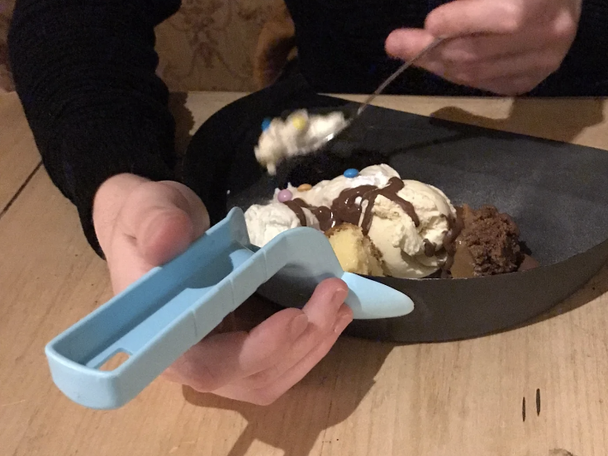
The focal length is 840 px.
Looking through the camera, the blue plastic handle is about 274 millimetres away.
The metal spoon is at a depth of 431 millimetres.
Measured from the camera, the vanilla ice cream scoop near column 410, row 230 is 397 millimetres away.
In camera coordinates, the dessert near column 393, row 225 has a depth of 397 millimetres.
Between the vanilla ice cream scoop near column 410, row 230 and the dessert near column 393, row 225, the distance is 9 millimetres.
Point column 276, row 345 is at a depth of 321 millimetres.
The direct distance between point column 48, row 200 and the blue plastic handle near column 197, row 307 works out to 229 millimetres.
